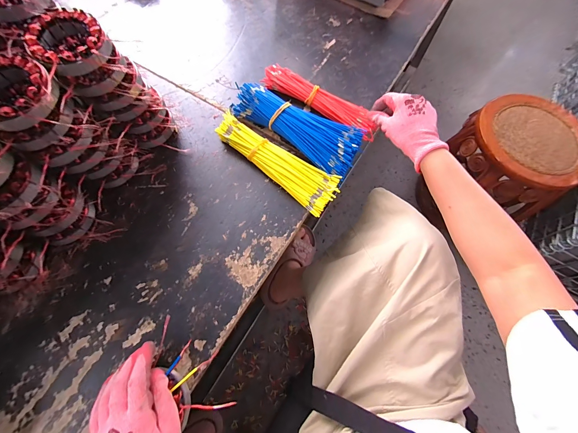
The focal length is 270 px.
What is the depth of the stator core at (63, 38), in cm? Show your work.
Edges: (24, 43), (112, 44)
Real span ~ 11.0 cm
Apparent span = sqrt((112 - 24)**2 + (44 - 43)**2) = 88 px
Depth = focal length * real span / apparent span = 270 * 11.0 / 88 = 33.8 cm
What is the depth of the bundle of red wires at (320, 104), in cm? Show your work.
Edges: (264, 70), (376, 129)
Real span ~ 24.3 cm
Apparent span = sqrt((376 - 264)**2 + (129 - 70)**2) = 127 px
Depth = focal length * real span / apparent span = 270 * 24.3 / 127 = 51.7 cm
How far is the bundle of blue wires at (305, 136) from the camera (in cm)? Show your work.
Edges: (231, 104), (354, 158)
Real span ~ 24.5 cm
Apparent span = sqrt((354 - 231)**2 + (158 - 104)**2) = 134 px
Depth = focal length * real span / apparent span = 270 * 24.5 / 134 = 49.4 cm
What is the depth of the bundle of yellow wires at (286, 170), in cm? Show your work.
Edges: (215, 131), (333, 199)
Real span ~ 24.1 cm
Apparent span = sqrt((333 - 215)**2 + (199 - 131)**2) = 136 px
Depth = focal length * real span / apparent span = 270 * 24.1 / 136 = 47.8 cm
